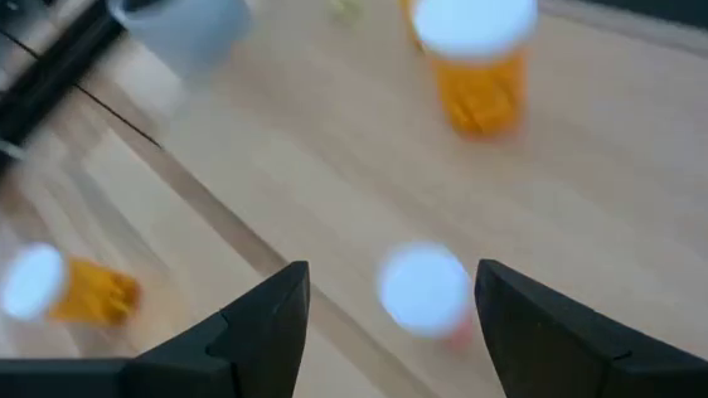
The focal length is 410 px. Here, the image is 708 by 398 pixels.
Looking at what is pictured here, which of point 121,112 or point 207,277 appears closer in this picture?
point 207,277

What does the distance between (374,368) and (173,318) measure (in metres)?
0.150

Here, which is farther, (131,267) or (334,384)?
(131,267)

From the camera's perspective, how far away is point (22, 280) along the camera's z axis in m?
0.246

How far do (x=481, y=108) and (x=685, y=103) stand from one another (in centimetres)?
8.8

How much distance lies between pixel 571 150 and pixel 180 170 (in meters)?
0.287

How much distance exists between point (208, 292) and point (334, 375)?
0.358 ft

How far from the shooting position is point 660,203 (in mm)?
165

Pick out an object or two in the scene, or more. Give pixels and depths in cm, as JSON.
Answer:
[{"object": "white-capped pinkish bottle", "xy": [426, 289], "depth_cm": 12.6}]

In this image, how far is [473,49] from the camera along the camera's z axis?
0.150 meters

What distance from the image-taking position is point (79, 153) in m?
0.398

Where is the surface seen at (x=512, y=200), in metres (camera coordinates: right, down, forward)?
(0.073, 0.001, 0.187)

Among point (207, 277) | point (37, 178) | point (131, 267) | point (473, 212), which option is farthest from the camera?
point (37, 178)

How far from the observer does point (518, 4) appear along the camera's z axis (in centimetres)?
14.8

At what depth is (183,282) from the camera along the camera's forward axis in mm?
290

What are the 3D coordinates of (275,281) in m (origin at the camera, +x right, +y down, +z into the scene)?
(-0.018, 0.018, 0.091)

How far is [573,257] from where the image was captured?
16.8 centimetres

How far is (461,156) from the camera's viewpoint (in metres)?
0.205
